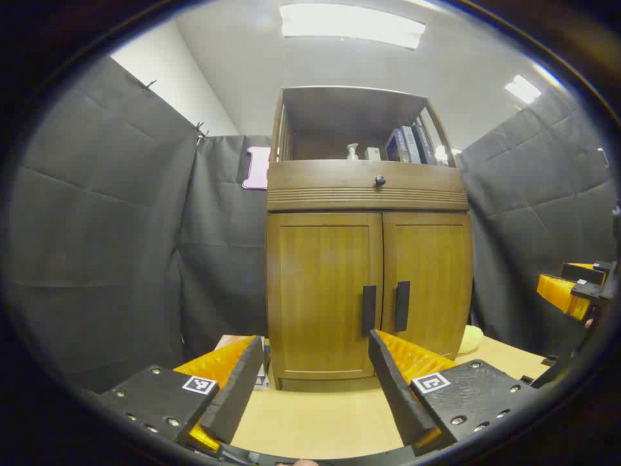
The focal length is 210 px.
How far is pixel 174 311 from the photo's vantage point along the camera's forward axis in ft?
2.864

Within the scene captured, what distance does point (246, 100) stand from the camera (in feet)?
6.476

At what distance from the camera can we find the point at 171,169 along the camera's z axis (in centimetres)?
99.2

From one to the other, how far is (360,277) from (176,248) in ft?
3.396

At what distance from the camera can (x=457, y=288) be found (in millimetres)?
494

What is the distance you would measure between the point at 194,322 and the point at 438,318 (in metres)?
1.206

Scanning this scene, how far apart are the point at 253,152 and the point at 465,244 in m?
1.361

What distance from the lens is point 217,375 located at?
0.276 feet

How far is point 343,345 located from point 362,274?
0.794 feet

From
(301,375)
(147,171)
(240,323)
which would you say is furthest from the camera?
(240,323)

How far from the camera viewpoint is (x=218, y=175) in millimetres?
1216

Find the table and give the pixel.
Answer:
(315, 421)

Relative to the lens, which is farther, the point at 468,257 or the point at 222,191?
the point at 222,191

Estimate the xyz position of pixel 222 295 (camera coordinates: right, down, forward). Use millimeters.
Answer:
(-503, 403, 1062)

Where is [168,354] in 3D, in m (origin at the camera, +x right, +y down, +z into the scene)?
(-0.748, 0.714, 0.707)

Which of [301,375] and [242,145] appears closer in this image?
[301,375]

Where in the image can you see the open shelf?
(332, 138)

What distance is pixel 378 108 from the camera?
0.776 metres

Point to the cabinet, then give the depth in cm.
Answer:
(367, 259), 51.8 cm

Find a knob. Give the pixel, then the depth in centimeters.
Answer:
(380, 180), 53.7 centimeters

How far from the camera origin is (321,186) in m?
0.548
